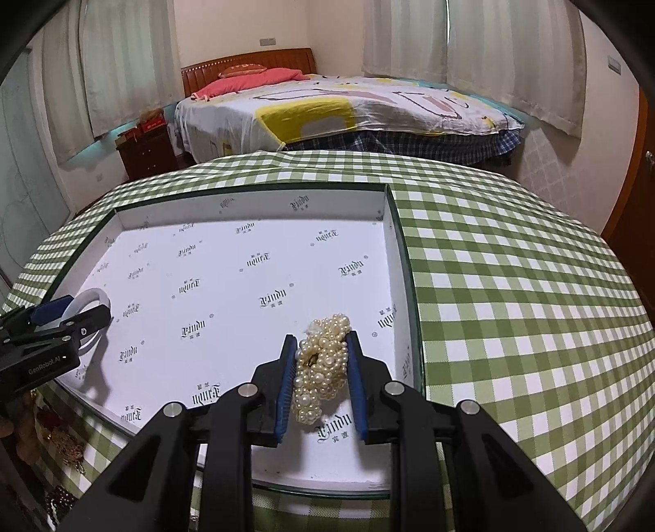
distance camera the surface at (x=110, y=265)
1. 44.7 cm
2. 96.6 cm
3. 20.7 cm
3.
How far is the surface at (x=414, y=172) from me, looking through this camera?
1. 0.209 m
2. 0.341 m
2.
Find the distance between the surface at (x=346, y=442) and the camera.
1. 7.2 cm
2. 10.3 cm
2.
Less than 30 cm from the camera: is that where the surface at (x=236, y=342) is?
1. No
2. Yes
2.
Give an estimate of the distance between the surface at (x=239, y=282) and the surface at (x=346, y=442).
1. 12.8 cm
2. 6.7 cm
1.
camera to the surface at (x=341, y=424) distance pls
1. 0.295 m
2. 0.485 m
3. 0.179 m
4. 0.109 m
4.
